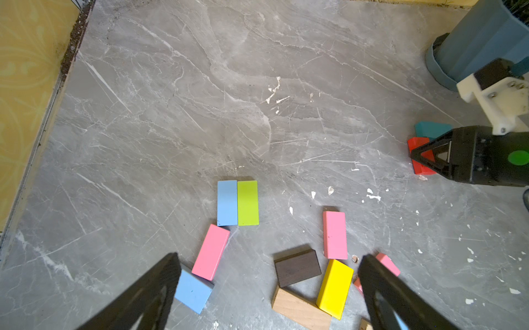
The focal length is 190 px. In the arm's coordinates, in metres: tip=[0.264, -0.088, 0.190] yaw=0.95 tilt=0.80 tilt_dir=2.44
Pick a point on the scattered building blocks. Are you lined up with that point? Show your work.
Scattered building blocks: at (334, 234)
Where the gripper would land if lowered vertically: (254, 240)
Gap right in the picture: about 0.114 m
Gap up in the picture: about 0.008 m
Picture right, in the arm's axes = (cos(yaw), sin(yaw)) = (cos(0.95), sin(0.95)) = (0.582, 0.813)
Picture up, in the arm's axes = (-sin(yaw), cos(yaw)) = (-0.813, 0.582)
Move = gap right * picture right + gap up * picture up = 0.114 * (0.582, 0.813) + 0.008 * (-0.813, 0.582) = (0.060, 0.097) m
Goal = tip + move = (0.264, -0.088) + (0.060, 0.097) = (0.324, 0.009) m
Distance to move = sqrt(0.060^2 + 0.097^2) = 0.114 m
Lined up (within 0.02 m)? 0.114 >= 0.02, so no
